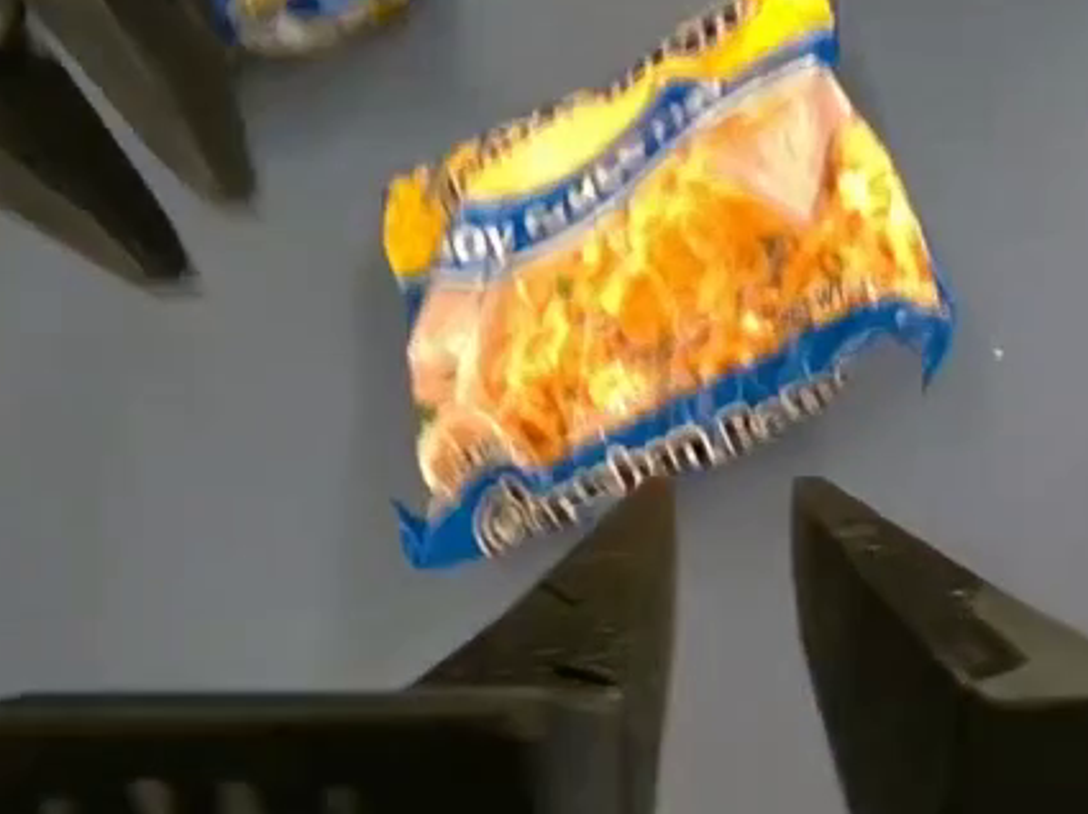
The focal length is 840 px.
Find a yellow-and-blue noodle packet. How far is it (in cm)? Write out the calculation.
Location: (666, 293)
Edges: (407, 357), (890, 159)
Span in the image = sqrt((890 - 407)^2 + (357 - 159)^2) = 522 px
Actual span: about 10.3 cm
Depth = focal length * actual span / span in the image = 840 * 10.3 / 522 = 16.6 cm
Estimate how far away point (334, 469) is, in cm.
21.7
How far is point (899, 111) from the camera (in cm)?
19.7
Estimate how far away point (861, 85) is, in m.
0.20
